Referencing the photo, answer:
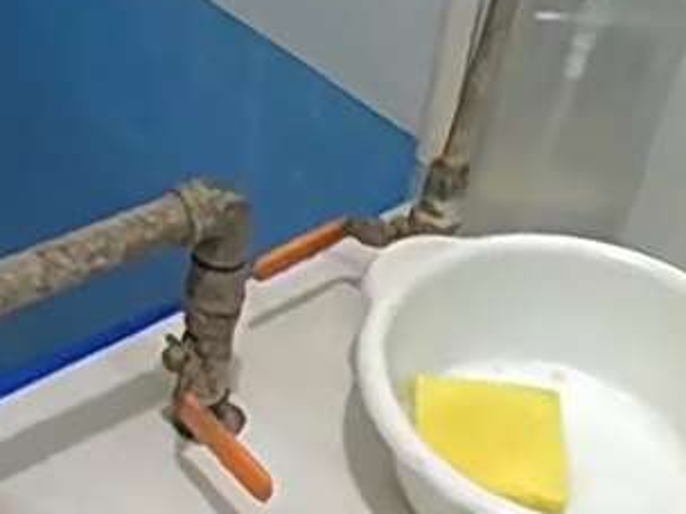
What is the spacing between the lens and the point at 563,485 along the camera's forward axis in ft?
2.220

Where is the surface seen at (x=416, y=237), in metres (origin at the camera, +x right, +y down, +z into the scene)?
(0.037, -0.010, 0.726)

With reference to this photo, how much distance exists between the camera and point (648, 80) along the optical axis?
75.0cm

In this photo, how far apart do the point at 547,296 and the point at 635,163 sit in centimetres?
10.8

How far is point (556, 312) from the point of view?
2.323 feet

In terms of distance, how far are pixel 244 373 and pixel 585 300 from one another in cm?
18.5

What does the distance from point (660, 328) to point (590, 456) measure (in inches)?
3.13

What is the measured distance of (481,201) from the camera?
0.755 metres

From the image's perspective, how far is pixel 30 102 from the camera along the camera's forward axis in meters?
1.830

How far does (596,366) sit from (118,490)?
0.838 feet

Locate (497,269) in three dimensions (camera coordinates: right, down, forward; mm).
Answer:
(77, 7, 707)

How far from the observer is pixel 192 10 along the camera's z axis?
1099mm

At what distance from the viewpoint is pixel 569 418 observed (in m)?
0.738

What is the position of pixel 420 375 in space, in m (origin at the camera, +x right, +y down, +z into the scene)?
(0.039, 0.063, 0.717)

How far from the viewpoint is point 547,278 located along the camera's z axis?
0.705 meters

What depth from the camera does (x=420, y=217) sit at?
73.7cm
